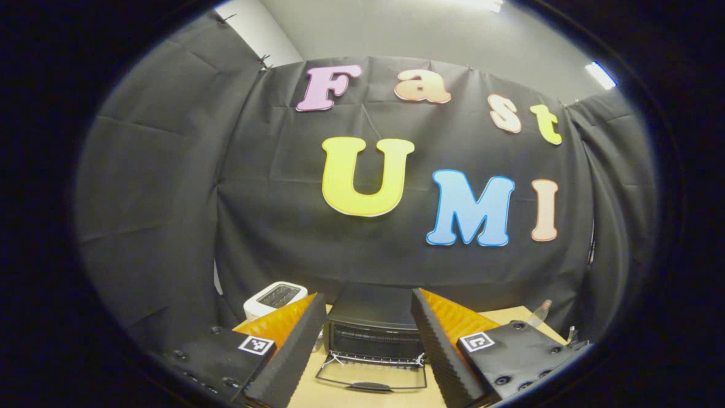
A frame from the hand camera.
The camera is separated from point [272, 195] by 762 mm.
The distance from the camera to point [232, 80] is 640 mm.
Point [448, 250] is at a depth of 673 mm.
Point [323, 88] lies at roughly 776 mm from the camera.
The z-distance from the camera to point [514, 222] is 632 mm.
